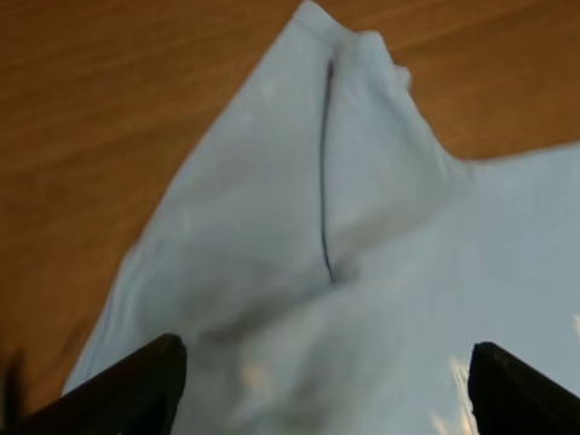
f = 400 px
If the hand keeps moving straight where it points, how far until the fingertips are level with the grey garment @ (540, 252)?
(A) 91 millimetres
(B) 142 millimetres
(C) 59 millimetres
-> (B) 142 millimetres
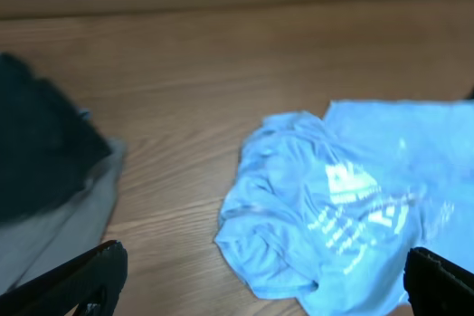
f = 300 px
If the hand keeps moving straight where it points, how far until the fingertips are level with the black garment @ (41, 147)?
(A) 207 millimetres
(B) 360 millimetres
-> (A) 207 millimetres
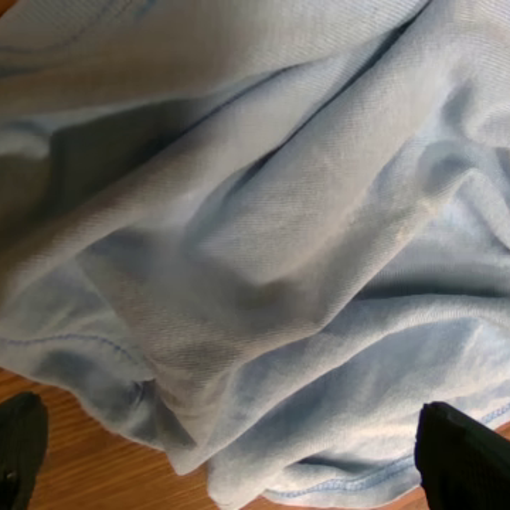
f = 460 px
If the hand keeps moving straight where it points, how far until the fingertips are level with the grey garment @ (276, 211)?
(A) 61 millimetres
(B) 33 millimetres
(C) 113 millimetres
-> (A) 61 millimetres
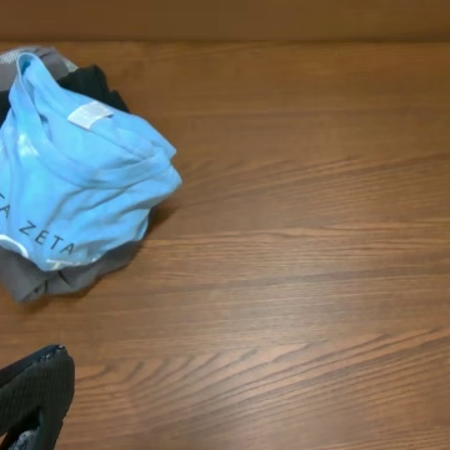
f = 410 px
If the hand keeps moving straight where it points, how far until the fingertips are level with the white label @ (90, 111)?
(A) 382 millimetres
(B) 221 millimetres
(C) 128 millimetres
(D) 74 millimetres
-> (A) 382 millimetres
